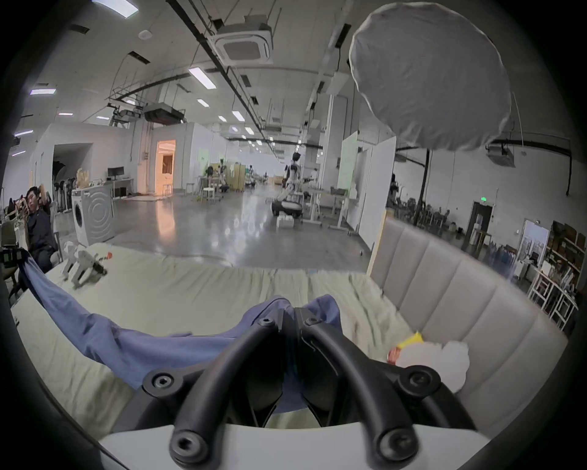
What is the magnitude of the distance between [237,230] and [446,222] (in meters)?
8.685

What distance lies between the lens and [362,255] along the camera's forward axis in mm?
2430

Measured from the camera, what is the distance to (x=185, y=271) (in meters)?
0.741

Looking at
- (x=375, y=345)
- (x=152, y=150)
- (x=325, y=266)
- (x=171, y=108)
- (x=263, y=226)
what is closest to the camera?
(x=375, y=345)

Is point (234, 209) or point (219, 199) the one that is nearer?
point (234, 209)

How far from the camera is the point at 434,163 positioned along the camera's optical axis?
549.9 centimetres

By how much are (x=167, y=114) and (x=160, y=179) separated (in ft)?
8.540

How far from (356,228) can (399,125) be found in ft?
9.060

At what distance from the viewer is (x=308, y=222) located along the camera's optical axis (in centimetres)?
390.9

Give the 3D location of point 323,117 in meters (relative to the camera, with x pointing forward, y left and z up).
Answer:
(5.664, -1.153, 4.541)

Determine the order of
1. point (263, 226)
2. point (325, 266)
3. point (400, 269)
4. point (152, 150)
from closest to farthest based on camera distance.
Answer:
1. point (400, 269)
2. point (325, 266)
3. point (263, 226)
4. point (152, 150)

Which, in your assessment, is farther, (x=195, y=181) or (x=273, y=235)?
(x=195, y=181)

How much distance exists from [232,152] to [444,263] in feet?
24.827

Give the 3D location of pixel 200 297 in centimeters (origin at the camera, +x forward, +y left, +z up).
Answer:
(59.7, 37.0, -24.5)

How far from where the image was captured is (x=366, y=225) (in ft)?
9.317

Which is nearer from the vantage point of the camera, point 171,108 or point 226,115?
point 171,108

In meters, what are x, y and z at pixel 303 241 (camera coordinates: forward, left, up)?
(2.748, -0.149, -0.101)

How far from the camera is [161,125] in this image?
16.068ft

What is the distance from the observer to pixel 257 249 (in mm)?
2300

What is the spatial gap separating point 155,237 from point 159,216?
4.684 feet

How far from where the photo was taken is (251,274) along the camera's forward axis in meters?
0.811

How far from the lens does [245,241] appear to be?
2495 millimetres

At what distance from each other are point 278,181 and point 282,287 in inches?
255.00
